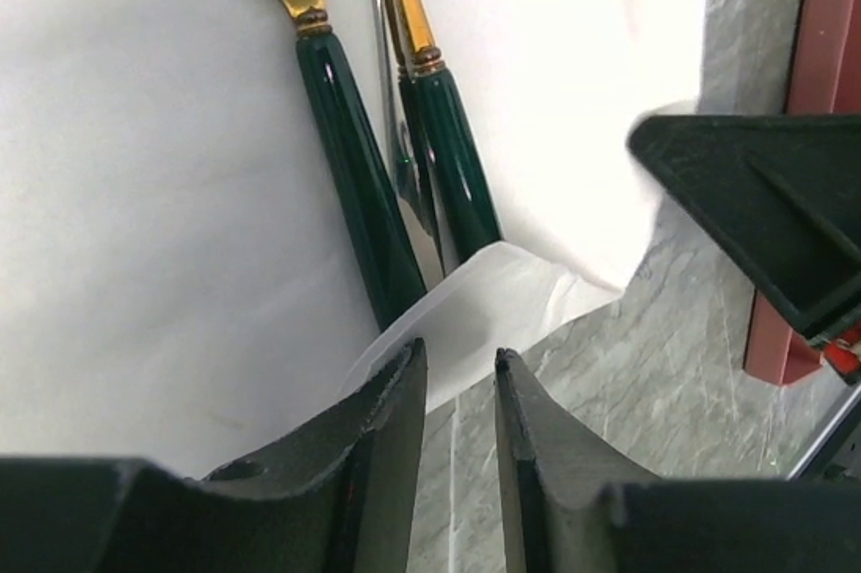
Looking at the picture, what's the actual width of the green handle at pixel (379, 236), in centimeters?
1.1 cm
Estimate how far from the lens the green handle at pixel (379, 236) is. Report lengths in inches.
5.7 in
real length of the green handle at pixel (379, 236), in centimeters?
6.6 cm
